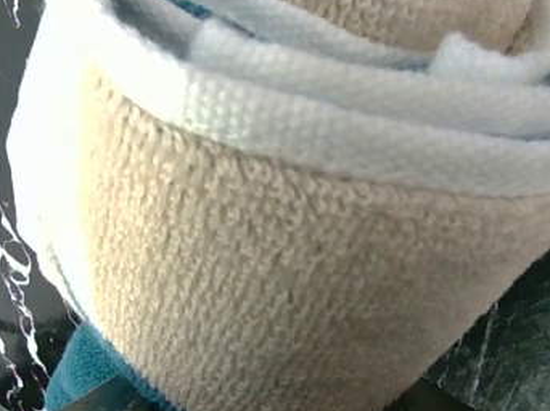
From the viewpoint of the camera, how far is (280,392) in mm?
89

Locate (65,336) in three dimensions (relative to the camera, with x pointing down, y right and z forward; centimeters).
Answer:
(6.0, -9.6, 28.5)

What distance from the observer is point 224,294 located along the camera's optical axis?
7.8 cm

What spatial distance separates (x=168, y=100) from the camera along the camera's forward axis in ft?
0.219

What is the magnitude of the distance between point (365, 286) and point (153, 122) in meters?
0.031

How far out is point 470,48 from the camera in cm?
7.0

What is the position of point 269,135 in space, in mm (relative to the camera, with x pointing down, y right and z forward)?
(-7, -1, 65)

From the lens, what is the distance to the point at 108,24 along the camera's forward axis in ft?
0.220

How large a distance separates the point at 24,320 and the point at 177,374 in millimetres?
238

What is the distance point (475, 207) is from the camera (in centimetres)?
6.9

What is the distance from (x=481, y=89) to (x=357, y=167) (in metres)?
0.016

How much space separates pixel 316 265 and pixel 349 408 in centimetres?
3.4

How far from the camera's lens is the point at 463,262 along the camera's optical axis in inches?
2.90

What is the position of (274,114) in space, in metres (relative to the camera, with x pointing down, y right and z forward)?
(-0.009, 0.000, 0.065)

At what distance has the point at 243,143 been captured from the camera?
6.6 cm

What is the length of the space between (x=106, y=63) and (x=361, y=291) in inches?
1.52

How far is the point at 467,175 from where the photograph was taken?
68 millimetres

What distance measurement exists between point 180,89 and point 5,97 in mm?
187
